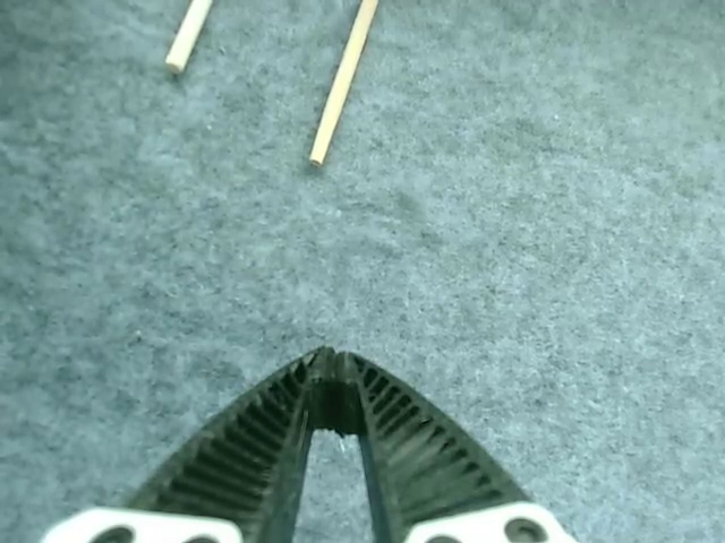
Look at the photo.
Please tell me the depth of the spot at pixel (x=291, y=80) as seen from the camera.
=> around 22.4 cm
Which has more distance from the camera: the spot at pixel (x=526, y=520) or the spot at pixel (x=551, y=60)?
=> the spot at pixel (x=551, y=60)
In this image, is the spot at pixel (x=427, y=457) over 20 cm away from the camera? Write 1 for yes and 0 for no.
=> 0
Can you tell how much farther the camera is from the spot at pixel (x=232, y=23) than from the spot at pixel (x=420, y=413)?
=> around 12.1 cm
